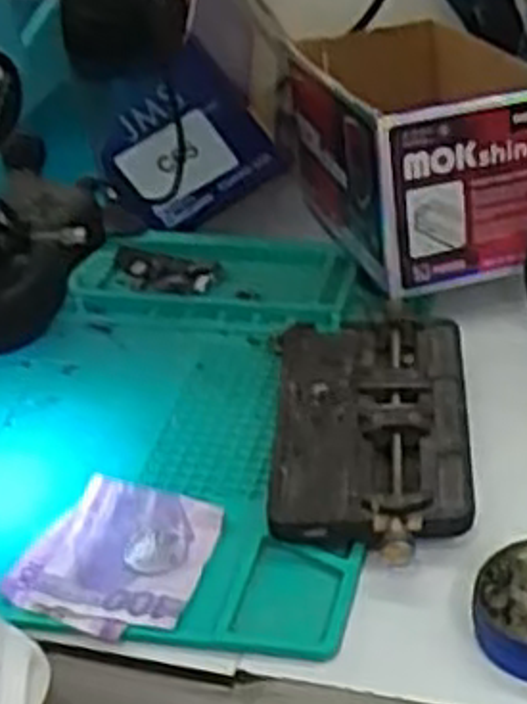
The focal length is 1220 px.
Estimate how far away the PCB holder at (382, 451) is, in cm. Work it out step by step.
Opposite edges: (387, 316), (387, 557)
Actual size ≈ 11.1 cm
Size in the image = 557 − 316 = 241 px
Distance = focal length × actual size / size in the image = 1220 × 11.1 / 241 = 56.2 cm
